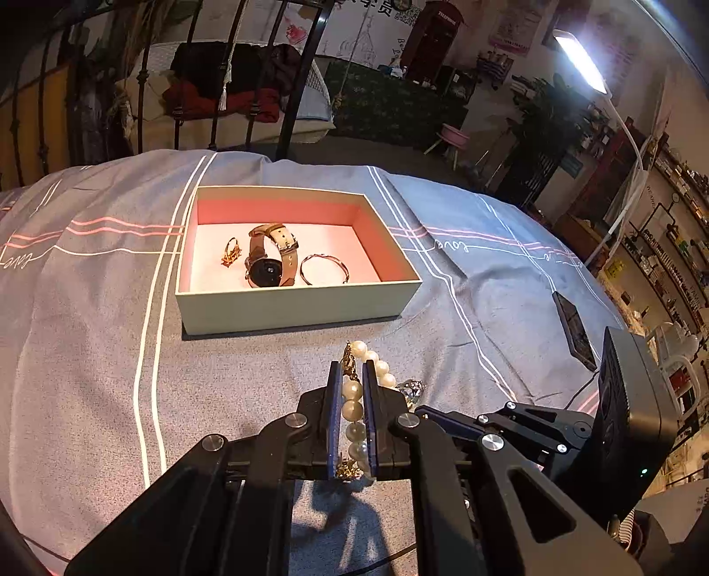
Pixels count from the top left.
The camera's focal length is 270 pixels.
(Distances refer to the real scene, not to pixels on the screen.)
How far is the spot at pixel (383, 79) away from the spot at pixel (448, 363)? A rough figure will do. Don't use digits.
two hundred fifty-six centimetres
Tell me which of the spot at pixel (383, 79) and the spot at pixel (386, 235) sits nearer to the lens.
the spot at pixel (386, 235)
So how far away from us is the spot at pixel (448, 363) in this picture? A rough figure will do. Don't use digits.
twenty-three centimetres
